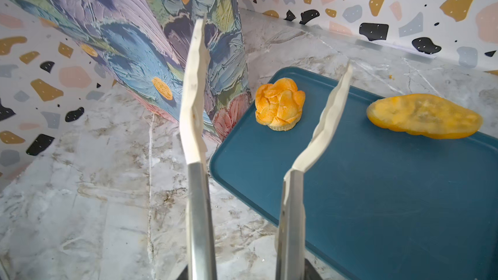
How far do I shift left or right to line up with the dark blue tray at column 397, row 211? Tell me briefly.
It comes to 203 mm to the right.
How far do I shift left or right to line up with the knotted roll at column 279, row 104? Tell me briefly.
It comes to 53 mm to the right.
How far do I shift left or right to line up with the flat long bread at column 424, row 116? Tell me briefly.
It comes to 252 mm to the right.
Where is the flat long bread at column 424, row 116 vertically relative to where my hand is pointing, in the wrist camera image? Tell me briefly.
Offset is 12 mm up.
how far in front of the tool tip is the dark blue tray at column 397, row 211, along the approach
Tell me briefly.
142 mm.
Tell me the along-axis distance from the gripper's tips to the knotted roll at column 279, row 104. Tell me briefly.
About 252 mm, forward only.
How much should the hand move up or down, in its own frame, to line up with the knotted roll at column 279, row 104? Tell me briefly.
Target offset 18 mm up.
